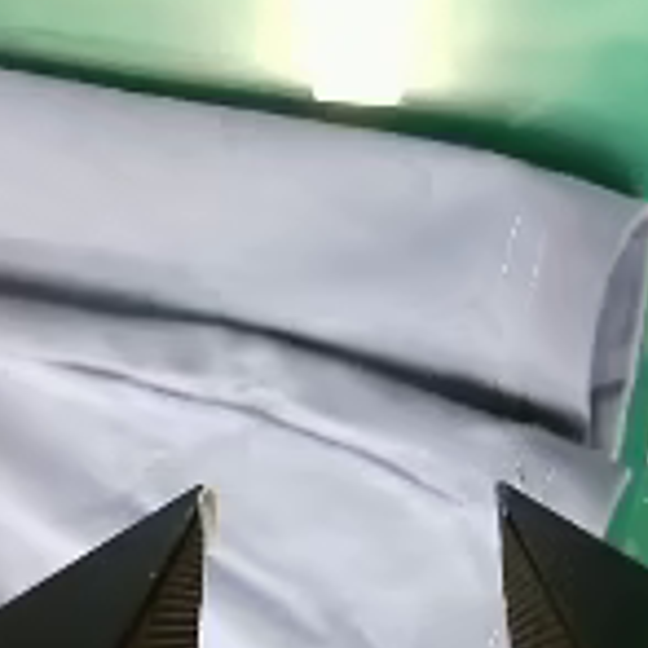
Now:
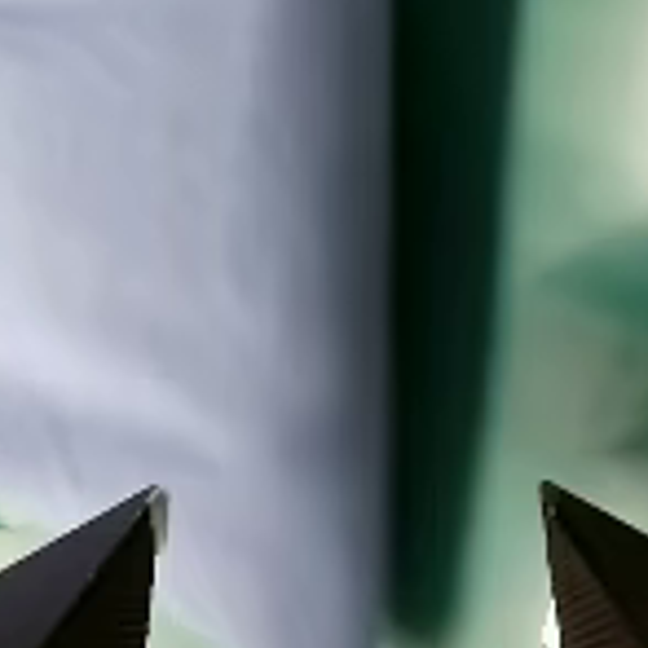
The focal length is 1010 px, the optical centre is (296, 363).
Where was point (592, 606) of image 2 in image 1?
on the gripper
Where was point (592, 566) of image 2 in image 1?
on the gripper
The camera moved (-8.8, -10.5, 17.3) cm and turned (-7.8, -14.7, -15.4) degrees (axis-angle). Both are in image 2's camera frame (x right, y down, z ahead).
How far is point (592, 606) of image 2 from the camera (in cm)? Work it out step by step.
In image 1: it moves with the camera, so can't triangulate
Depth by eye ~ 14.0 cm
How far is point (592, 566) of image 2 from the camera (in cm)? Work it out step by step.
In image 1: it moves with the camera, so can't triangulate
Depth by eye ~ 13.8 cm
